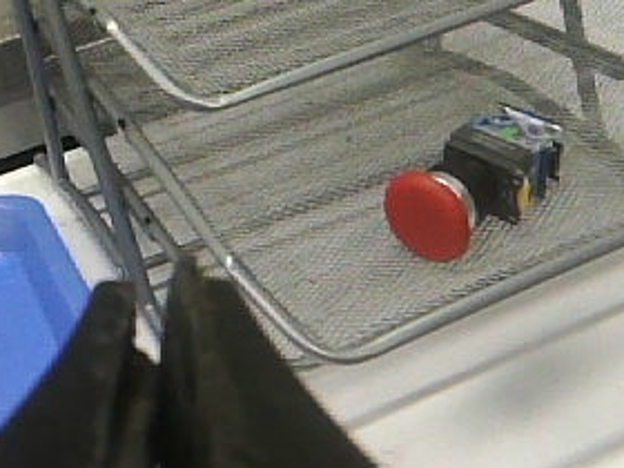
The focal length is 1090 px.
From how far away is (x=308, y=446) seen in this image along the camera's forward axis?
0.086 metres

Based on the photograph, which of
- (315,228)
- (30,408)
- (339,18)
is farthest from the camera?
(315,228)

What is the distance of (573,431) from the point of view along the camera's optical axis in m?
0.485

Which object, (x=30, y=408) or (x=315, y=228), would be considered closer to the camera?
(x=30, y=408)

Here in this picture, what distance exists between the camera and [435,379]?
52.0 centimetres

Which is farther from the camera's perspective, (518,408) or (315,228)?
(315,228)

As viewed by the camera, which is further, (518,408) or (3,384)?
(3,384)

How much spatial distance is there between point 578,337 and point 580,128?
0.130m

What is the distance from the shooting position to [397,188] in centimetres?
43.7

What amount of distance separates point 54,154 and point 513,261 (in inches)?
12.70

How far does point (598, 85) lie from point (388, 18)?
6.51 inches

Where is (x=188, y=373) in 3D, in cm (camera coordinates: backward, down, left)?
(-10.1, 1.3, 1.1)

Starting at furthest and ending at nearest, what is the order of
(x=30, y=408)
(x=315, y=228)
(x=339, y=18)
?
(x=315, y=228), (x=339, y=18), (x=30, y=408)

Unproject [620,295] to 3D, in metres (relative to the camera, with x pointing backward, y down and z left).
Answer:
(-0.555, 0.027, -0.145)

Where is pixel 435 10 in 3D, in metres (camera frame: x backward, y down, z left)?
(-0.487, -0.099, -0.055)

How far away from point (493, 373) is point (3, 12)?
43.9 centimetres

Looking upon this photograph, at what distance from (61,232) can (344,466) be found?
60.3 centimetres

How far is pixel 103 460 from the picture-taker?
8.4cm

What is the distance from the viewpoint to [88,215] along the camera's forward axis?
644 millimetres

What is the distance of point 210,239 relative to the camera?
0.437 meters

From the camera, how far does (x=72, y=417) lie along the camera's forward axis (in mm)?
90

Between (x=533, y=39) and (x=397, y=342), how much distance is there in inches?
12.03

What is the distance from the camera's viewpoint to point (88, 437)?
86 mm
